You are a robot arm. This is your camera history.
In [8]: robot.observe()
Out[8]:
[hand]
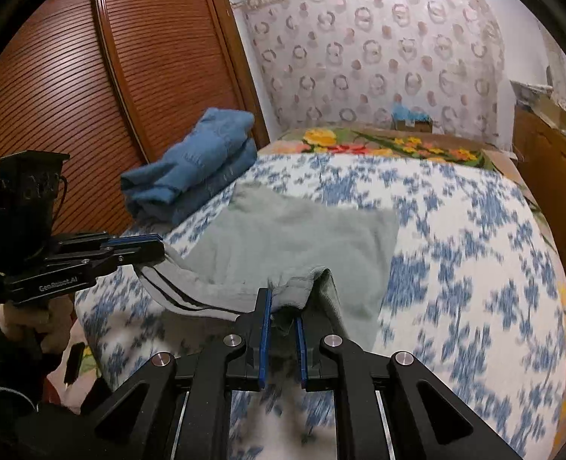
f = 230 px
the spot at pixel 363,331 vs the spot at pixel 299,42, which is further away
The more distant is the spot at pixel 299,42.
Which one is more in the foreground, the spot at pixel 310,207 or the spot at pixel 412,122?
The spot at pixel 310,207, by the look of it.
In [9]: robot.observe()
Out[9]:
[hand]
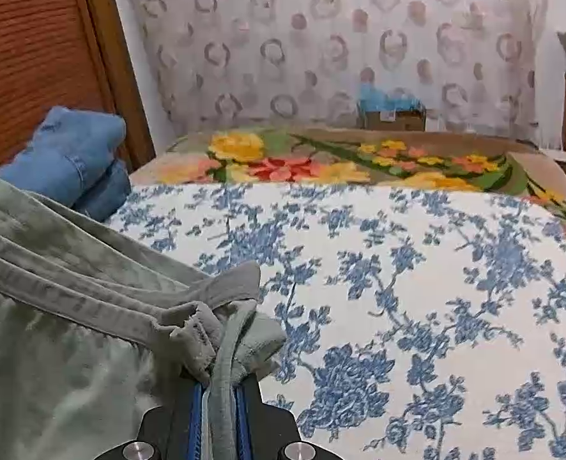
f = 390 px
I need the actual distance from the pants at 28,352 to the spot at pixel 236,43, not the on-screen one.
About 2.21 metres, straight-line.
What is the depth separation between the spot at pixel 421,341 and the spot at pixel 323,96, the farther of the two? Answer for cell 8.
I'd say 1.76 metres.
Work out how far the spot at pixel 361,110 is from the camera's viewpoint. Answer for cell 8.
Close to 1.83 metres.
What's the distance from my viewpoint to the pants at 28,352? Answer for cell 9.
I'd say 0.14 metres.
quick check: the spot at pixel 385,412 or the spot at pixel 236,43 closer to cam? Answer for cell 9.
The spot at pixel 385,412 is closer.
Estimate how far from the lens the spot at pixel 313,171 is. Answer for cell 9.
I'd estimate 1.20 metres.
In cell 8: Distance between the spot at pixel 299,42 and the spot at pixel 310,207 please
They're about 2.15 metres apart.
